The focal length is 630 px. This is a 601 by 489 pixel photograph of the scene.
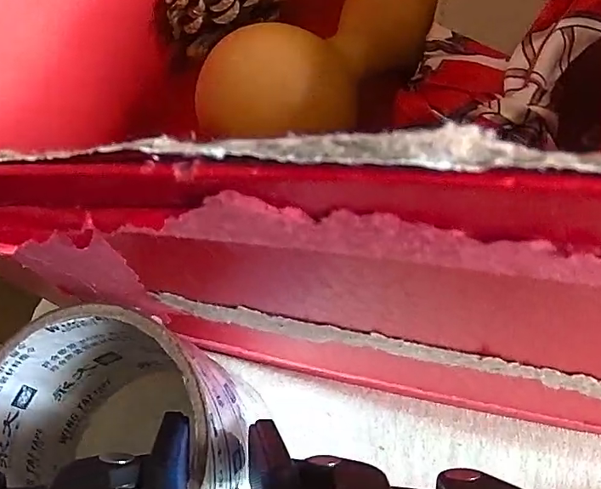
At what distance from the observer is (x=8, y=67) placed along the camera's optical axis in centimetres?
22.4

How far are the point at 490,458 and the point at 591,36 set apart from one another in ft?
0.41

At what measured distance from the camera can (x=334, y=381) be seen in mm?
199

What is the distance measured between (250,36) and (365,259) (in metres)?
0.14

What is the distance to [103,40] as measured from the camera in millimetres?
265

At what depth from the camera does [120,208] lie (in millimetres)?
101

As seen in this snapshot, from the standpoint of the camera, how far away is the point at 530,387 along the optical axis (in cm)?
12.8

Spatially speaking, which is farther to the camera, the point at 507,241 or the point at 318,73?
the point at 318,73

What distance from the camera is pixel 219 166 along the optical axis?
0.08 metres

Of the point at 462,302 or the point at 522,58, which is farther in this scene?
the point at 522,58

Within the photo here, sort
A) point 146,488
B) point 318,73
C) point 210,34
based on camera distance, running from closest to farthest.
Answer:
point 146,488 → point 318,73 → point 210,34

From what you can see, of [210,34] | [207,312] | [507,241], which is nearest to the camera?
[507,241]

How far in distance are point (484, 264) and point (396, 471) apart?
0.12m

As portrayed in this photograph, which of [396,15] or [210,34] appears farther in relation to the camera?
[210,34]

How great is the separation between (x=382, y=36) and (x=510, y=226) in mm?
167

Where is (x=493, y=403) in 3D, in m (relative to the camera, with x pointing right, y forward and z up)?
(0.051, 0.157, -0.041)

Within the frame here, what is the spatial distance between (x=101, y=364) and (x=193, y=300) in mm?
41

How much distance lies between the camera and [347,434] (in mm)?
189

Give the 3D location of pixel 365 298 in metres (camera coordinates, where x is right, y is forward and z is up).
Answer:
(0.011, 0.108, -0.009)

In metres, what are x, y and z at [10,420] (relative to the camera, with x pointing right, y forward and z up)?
(-0.079, 0.156, -0.048)

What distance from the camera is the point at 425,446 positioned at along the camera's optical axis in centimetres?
17.6

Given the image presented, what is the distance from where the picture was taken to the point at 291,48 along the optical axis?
0.20m

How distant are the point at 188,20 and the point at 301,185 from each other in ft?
0.75
